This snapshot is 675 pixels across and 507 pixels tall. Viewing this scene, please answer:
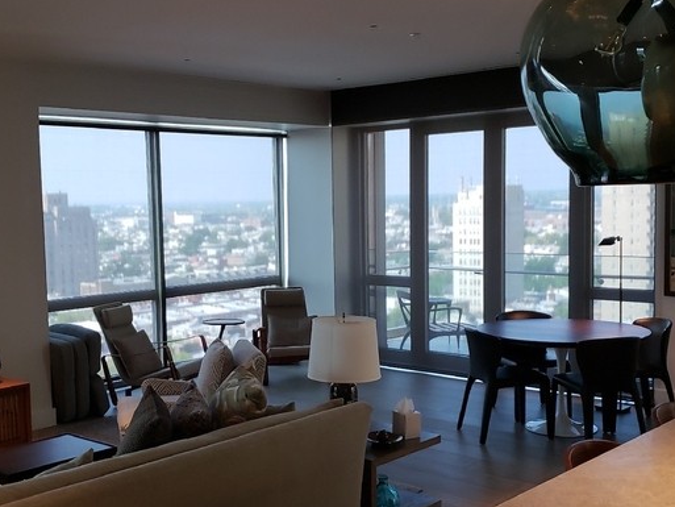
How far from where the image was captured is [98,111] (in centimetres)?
688

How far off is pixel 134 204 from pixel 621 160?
713 cm

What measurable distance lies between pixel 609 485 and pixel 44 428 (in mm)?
5216

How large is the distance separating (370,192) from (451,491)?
454 centimetres

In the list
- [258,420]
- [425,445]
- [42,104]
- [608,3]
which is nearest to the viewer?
[608,3]

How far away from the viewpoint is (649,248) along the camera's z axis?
7173 mm

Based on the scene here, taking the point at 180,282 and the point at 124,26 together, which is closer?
the point at 124,26

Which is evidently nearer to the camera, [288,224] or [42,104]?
[42,104]

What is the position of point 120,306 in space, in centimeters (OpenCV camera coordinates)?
(-188, 46, 718)

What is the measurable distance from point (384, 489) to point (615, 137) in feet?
11.4

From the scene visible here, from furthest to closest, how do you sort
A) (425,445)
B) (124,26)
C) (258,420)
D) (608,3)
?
(124,26), (425,445), (258,420), (608,3)

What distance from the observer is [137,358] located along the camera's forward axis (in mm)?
6953

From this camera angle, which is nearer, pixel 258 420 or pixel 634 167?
pixel 634 167

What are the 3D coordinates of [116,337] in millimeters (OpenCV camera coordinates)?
(-1853, 706, 6958)

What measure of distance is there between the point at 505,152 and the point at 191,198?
310 centimetres

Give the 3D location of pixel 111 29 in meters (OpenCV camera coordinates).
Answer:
(-1.44, -1.43, 5.30)

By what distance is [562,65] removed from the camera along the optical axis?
118cm

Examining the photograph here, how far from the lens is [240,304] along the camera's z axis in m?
9.08

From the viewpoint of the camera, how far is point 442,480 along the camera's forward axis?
519 centimetres

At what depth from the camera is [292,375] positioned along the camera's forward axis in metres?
8.45

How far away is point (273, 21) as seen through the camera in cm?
524

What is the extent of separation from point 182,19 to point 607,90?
4301 millimetres

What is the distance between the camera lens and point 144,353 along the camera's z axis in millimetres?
7050
